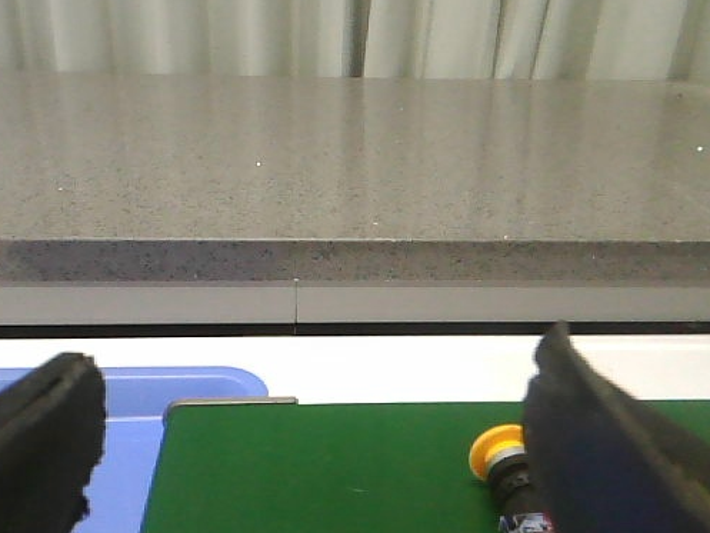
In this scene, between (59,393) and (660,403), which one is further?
(660,403)

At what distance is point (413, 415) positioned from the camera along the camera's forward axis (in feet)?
1.395

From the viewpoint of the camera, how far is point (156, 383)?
0.509m

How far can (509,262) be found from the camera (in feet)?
1.975

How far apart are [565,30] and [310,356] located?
0.770 metres

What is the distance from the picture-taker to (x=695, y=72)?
1.194m

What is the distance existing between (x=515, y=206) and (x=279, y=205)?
0.722 feet

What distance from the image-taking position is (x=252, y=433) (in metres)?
0.403

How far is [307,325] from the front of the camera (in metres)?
0.626

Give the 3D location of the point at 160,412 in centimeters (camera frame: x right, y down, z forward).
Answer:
(-14.2, 10.6, 51.2)

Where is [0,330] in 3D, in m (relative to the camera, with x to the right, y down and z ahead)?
(-0.306, 0.055, 0.599)

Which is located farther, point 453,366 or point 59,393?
point 453,366

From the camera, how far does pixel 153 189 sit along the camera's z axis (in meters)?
0.666

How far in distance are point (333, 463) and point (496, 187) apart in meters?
0.401

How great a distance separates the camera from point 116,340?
23.74 inches

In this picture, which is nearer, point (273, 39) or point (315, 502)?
point (315, 502)

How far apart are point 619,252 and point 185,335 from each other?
1.247 feet

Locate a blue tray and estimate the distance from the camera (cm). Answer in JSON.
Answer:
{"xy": [152, 400], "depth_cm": 51.0}
